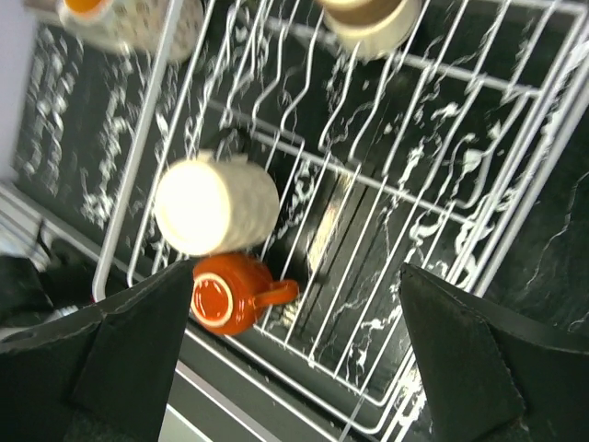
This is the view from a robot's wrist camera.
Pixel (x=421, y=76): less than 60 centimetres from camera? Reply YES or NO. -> YES
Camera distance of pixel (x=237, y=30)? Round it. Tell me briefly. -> Looking through the camera, pixel (x=237, y=30) is about 41 centimetres away.
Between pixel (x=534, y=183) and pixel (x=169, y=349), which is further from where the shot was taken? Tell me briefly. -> From the camera's viewpoint, the farther of pixel (x=169, y=349) and pixel (x=534, y=183) is pixel (x=534, y=183).
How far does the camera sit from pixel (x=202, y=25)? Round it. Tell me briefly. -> In camera coordinates, pixel (x=202, y=25) has a depth of 42 centimetres.
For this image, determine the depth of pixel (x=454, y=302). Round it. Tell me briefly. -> Pixel (x=454, y=302) sits 10 centimetres from the camera.
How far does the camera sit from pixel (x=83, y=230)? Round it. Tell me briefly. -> The depth of pixel (x=83, y=230) is 54 centimetres.
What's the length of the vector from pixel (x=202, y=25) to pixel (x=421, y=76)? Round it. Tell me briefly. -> As the crow flies, pixel (x=202, y=25) to pixel (x=421, y=76) is 27 centimetres.
